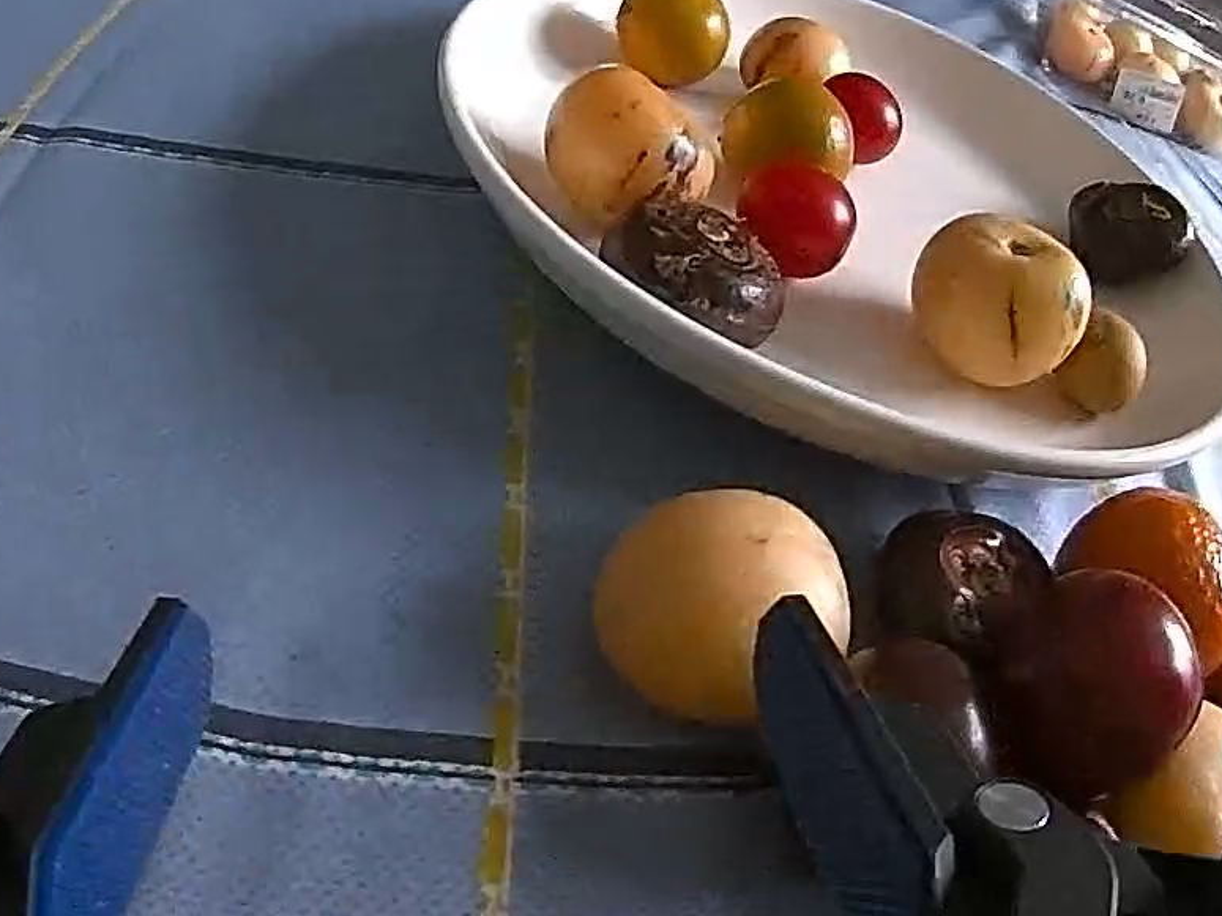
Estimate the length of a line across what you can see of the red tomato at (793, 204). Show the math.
Physical size ≈ 3.1 cm
Opposite edges: (763, 165), (838, 260)
Size in pixels = √((838 − 763)² + (260 − 165)²) = 121 px
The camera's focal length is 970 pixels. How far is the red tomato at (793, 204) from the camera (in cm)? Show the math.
Depth = focal length × physical size ÷ size in pixels = 970 × 3.1 ÷ 121 = 24.9 cm
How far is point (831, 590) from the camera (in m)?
0.154
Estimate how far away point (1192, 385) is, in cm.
21.5
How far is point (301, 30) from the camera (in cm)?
32.8
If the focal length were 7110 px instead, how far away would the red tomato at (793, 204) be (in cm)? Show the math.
Depth = focal length × physical size ÷ size in pixels = 7110 × 3.1 ÷ 121 = 182.2 cm
